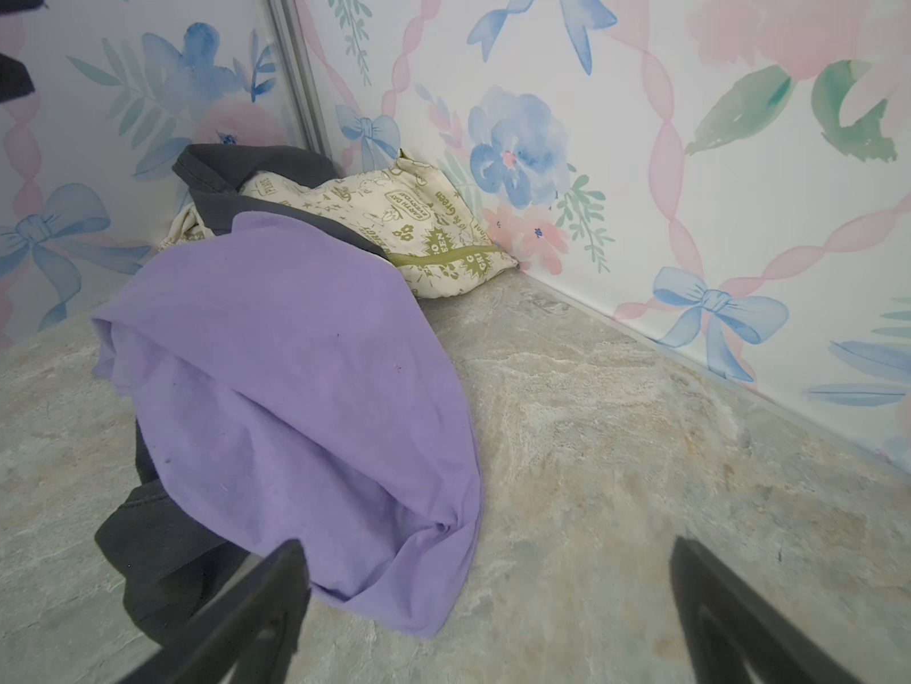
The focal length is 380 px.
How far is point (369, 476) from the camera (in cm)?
30.6
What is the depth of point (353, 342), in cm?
32.2
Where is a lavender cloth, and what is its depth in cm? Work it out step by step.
Location: (275, 354)
Opposite edges: (199, 242), (434, 633)
Span in the image = sqrt((434 - 199)**2 + (633 - 242)**2) = 456 px
Actual span ~ 36.2 cm
Distance from the camera = focal length * actual span / span in the image = 380 * 36.2 / 456 = 30.2 cm
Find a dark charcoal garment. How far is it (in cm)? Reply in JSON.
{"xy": [214, 169], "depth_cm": 46.9}
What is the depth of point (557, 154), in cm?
46.4
